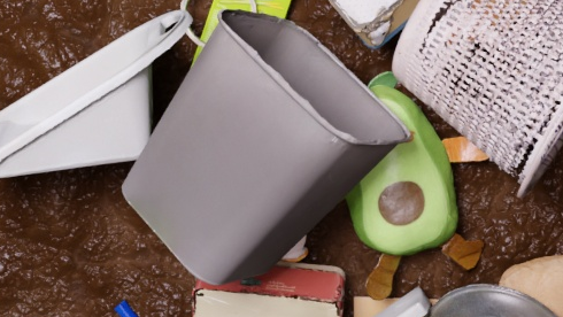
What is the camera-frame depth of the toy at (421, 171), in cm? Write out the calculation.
Opposite edges: (391, 72), (381, 299)
Actual size across the line of sight ~ 25.4 cm
Size in the image = sqrt((391 - 381)**2 + (299 - 72)**2) = 227 px
Focal length ~ 1050 px
Depth = focal length * actual size / size in the image = 1050 * 25.4 / 227 = 117.5 cm
